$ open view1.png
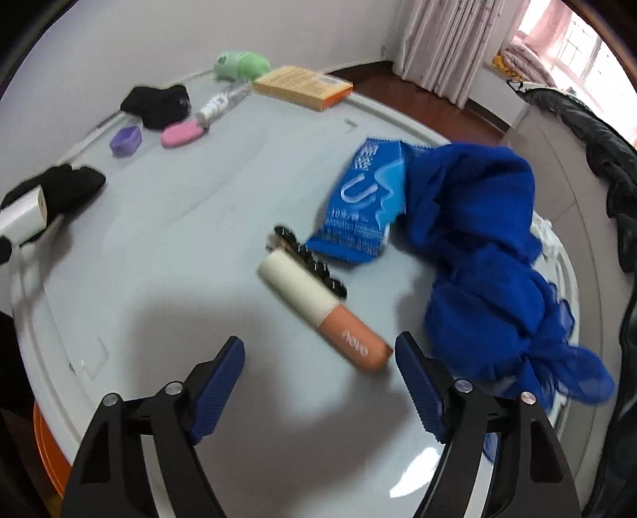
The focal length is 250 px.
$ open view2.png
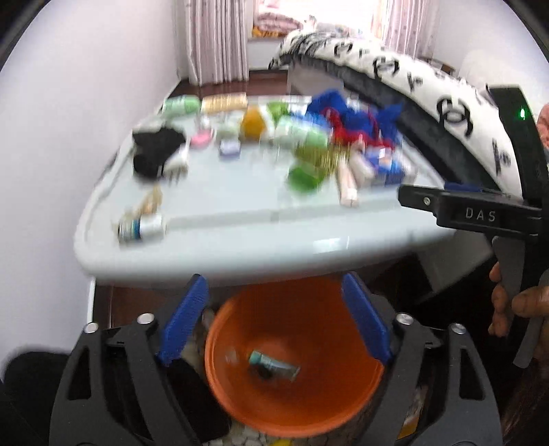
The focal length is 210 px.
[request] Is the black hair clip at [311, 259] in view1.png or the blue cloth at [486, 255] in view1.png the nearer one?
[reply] blue cloth
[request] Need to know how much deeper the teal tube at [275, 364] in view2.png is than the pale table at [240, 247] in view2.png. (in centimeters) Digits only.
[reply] 18.5
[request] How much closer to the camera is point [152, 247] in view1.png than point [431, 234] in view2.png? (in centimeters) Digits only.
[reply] 11.4
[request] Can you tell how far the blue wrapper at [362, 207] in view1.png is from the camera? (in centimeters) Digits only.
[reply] 14.2
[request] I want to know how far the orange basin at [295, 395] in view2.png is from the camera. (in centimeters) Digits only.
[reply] 34.2
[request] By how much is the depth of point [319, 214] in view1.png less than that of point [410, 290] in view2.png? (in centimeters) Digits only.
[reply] 37.5
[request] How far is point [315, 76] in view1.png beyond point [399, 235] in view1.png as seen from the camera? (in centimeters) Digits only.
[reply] 5.9
